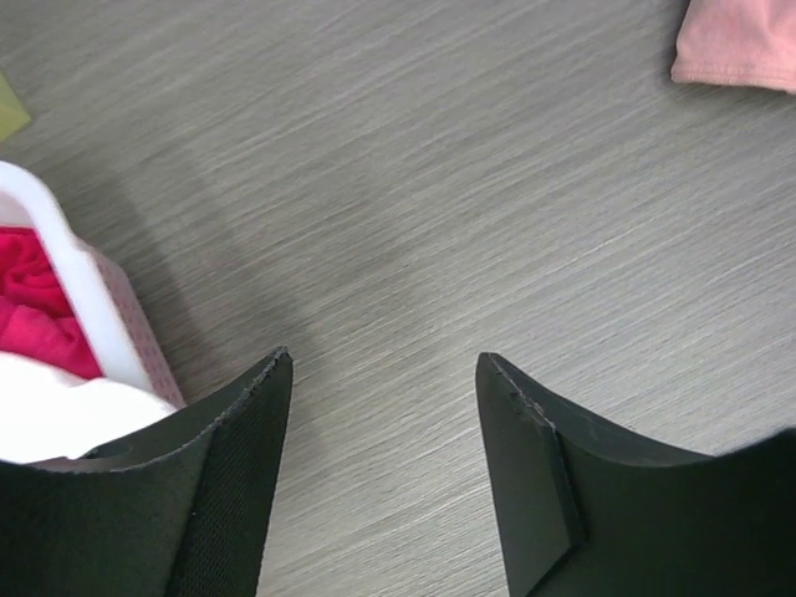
Quick one: fingertip distance to the white laundry basket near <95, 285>? A rough figure will do. 15 cm
Are my fingertips within 70 cm of the pink cloth near <734, 42>? Yes
